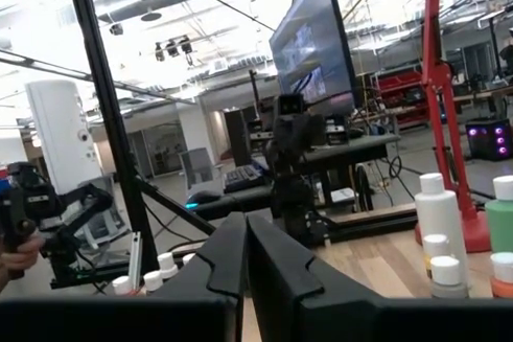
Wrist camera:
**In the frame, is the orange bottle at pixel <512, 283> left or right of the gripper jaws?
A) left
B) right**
B

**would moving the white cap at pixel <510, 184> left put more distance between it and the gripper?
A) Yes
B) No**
B

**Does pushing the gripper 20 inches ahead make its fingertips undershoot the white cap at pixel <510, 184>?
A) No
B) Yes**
A

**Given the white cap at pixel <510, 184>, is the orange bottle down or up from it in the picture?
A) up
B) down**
B

